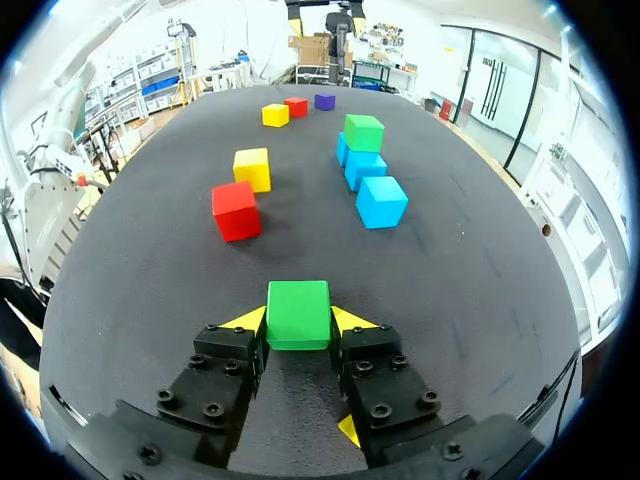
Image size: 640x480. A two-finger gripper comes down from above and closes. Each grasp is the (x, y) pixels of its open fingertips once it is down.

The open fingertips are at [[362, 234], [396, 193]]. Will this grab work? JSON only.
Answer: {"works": true}

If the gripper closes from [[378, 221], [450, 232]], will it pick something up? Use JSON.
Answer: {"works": false, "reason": "finger_hits_object"}

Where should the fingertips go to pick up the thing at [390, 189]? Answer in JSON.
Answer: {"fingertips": [[337, 211], [411, 206]]}

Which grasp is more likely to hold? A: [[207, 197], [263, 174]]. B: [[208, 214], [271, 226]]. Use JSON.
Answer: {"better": "B", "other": "misses"}

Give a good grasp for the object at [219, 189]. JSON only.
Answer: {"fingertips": [[206, 226], [271, 210]]}

